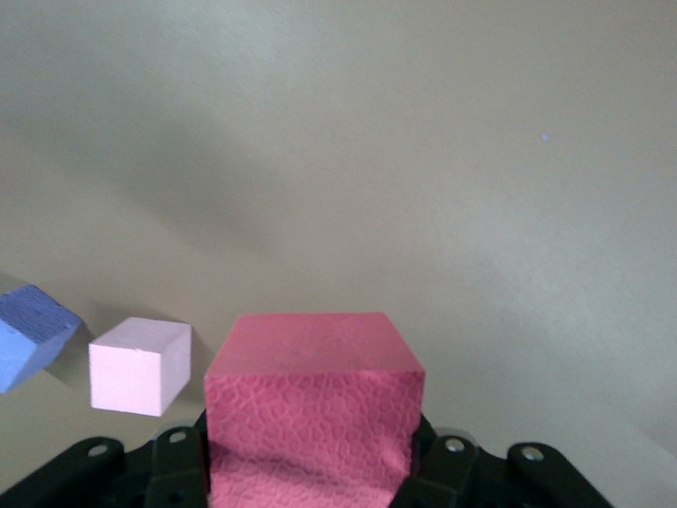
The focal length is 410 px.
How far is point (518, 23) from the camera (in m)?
0.322
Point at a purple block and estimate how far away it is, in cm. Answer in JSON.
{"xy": [26, 336], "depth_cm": 34.0}
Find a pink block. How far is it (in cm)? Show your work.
Location: (141, 365)
Edges: (89, 360), (191, 372)
Apparent span = sqrt((191 - 89)^2 + (372 - 360)^2) = 103 px
Actual span: about 9.1 cm
Distance = focal length * actual span / apparent span = 410 * 9.1 / 103 = 36.2 cm
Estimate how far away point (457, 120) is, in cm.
34.1
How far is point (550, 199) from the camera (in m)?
0.353
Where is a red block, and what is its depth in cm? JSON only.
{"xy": [311, 403], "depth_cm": 10.8}
